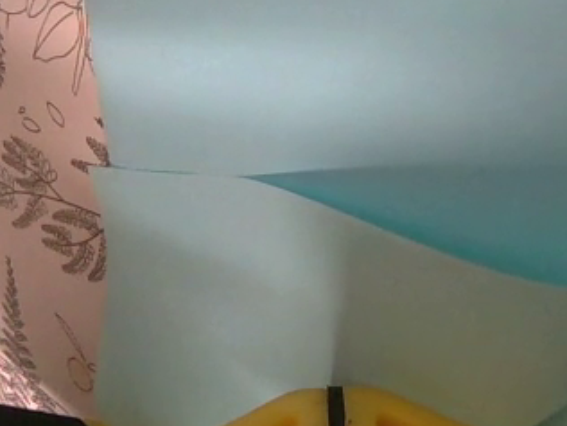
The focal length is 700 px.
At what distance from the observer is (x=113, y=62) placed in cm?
10.8

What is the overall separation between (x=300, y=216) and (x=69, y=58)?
0.175 feet

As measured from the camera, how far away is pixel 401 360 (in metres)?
0.09

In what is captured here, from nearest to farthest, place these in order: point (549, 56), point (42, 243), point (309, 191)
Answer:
point (549, 56), point (309, 191), point (42, 243)

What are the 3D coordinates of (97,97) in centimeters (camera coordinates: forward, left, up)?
(11.4, 3.0, 1.9)

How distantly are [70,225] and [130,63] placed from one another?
0.138ft

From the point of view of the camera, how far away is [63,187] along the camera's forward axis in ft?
0.43

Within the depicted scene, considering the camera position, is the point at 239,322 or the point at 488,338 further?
the point at 239,322

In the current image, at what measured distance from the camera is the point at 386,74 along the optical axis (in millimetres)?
74

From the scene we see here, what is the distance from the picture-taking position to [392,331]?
85 millimetres

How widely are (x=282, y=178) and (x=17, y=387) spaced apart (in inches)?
4.78

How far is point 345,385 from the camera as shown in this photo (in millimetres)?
94

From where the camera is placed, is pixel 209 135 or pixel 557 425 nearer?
pixel 557 425

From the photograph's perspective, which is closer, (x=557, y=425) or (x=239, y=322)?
(x=557, y=425)

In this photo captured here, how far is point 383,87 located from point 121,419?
9.6 centimetres

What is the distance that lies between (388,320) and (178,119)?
1.63 inches

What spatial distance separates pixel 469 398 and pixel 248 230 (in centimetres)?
3.6

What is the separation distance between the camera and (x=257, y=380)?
106mm

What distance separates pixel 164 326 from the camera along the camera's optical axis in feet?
0.39

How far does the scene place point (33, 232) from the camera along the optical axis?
0.481ft

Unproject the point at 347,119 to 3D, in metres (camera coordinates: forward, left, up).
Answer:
(0.080, -0.007, 0.011)

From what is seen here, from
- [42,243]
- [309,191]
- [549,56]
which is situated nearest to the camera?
[549,56]

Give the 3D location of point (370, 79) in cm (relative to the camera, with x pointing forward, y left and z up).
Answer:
(7.6, -1.0, 1.5)
